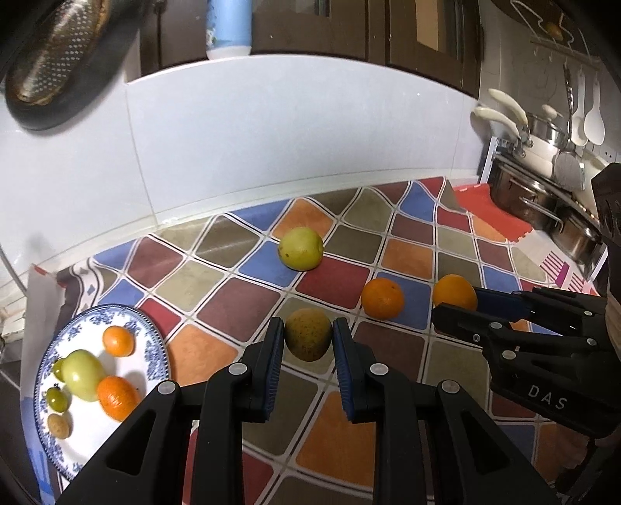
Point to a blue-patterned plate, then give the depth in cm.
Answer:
(153, 342), 18.1 cm

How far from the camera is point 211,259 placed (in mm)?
288

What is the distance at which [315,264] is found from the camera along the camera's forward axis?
262 millimetres

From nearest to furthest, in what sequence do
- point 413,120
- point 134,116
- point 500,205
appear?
point 134,116
point 413,120
point 500,205

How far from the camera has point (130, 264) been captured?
257 millimetres

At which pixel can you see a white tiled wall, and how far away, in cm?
[272,128], 26.9 cm

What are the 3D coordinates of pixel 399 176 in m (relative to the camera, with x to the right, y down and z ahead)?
(0.165, -0.158, 0.387)

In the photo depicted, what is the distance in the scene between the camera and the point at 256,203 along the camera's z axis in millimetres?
309

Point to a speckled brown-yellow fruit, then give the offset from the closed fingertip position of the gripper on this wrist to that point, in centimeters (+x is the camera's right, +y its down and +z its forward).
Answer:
(309, 334), offset (0.1, -0.1, -2.0)

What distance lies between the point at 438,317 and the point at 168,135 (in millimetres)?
323

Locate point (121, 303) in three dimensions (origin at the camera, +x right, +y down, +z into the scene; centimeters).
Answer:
(-23.0, 4.8, 22.7)

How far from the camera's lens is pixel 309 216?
0.33 meters

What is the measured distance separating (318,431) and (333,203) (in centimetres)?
28.3

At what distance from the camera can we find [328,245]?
1.016 feet

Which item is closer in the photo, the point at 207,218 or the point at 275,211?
the point at 207,218

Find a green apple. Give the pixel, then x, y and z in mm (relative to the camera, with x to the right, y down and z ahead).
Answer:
(302, 249), at (-6, -16, 248)

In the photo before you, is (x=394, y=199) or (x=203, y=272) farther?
(x=394, y=199)

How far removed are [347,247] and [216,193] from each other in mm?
188

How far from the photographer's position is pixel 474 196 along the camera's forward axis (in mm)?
440

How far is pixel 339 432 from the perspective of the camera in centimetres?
14.1

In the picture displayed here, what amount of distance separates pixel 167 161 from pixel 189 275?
0.477 feet
